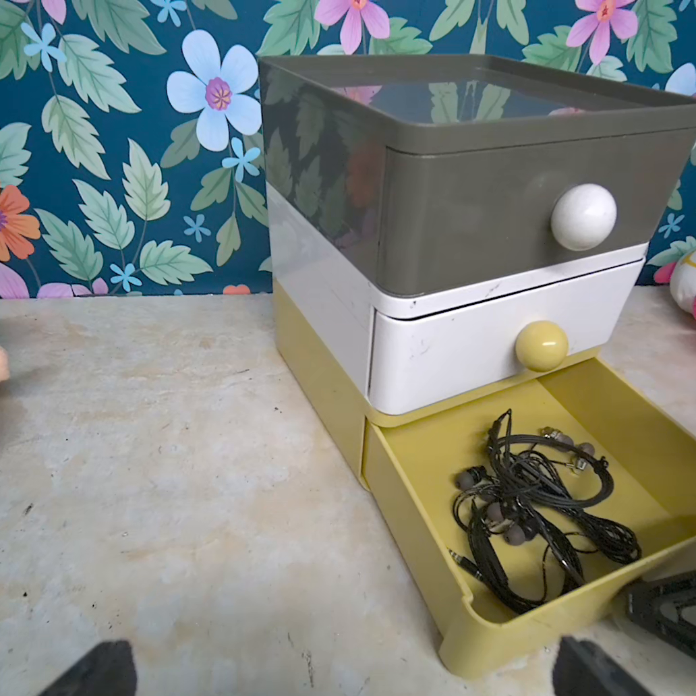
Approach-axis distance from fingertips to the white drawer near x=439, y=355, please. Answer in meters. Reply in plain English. The fingertips would draw level with the white drawer near x=439, y=355 after a forward move of 0.175 meters.
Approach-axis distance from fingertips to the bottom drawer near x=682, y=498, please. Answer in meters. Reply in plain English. The fingertips would draw level with the bottom drawer near x=682, y=498 after a forward move of 0.173 meters.
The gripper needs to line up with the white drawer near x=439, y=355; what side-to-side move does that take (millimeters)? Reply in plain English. The horizontal offset in the image from the tool tip to the white drawer near x=439, y=355 is 48 millimeters right.
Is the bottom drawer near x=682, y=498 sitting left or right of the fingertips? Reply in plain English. The lateral correction needed for the bottom drawer near x=682, y=498 is to the right.
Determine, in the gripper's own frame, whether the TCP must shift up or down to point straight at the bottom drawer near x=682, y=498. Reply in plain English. In the tool frame, the vertical direction toward the bottom drawer near x=682, y=498 is down.
